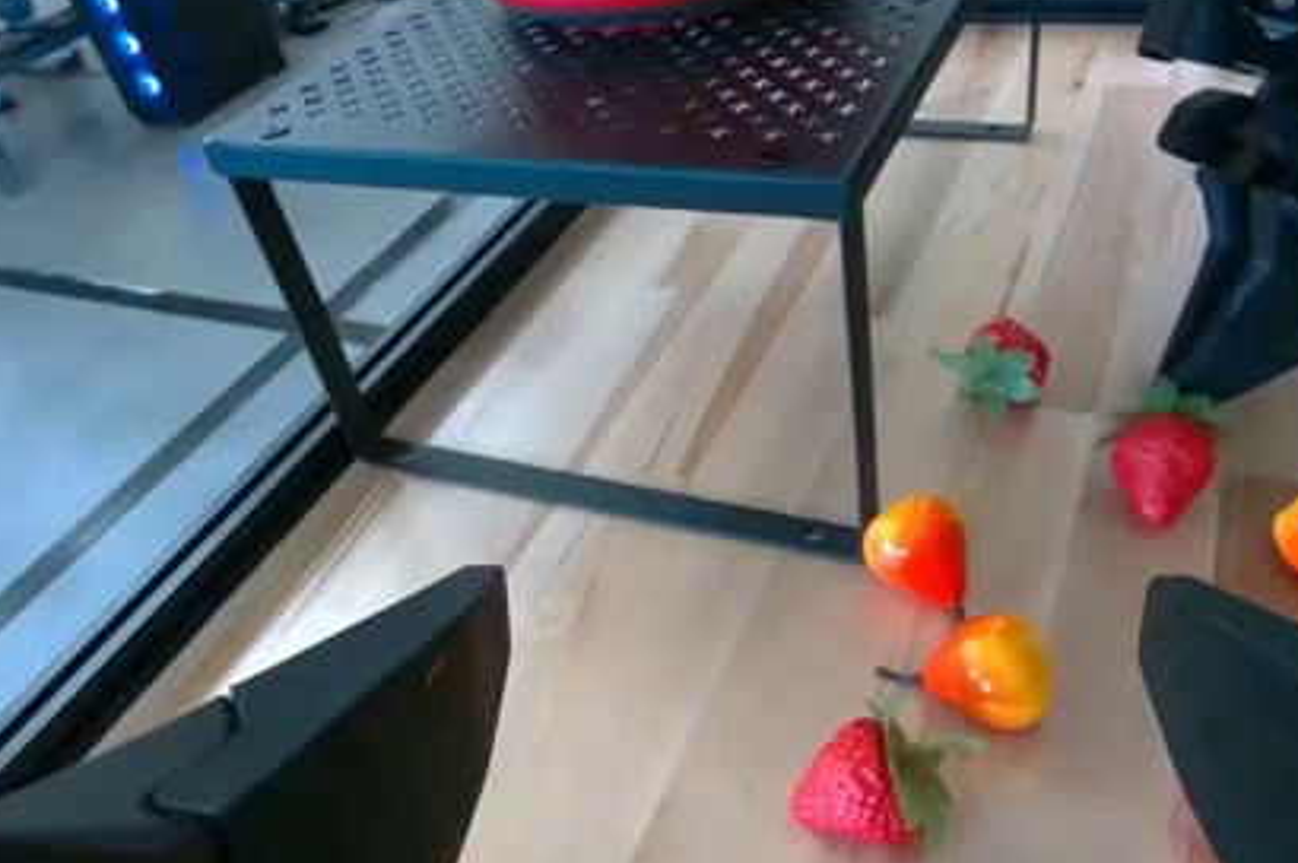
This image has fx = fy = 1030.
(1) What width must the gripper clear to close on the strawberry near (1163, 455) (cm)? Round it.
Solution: 3 centimeters
